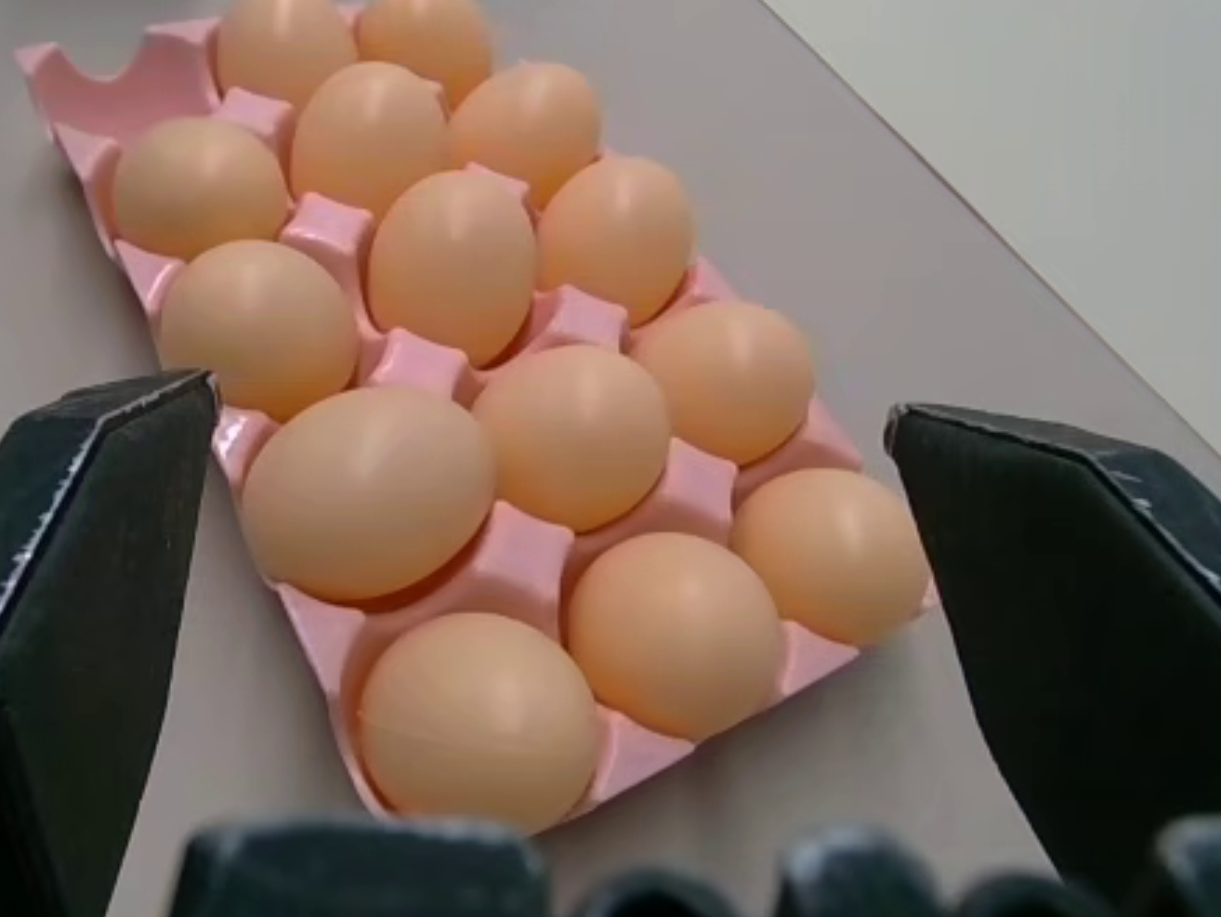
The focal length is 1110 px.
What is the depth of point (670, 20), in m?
0.426
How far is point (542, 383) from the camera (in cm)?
22.8
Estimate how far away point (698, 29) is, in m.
0.427
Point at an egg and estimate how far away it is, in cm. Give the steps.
Pixel: (480, 728)
Opposite edges: (361, 701), (601, 736)
Apparent span = √((601 - 361)² + (736 - 701)²) = 243 px
Real span ≈ 4.2 cm
Distance from the camera = focal length · real span / apparent span = 1110 · 4.2 / 243 = 19.2 cm
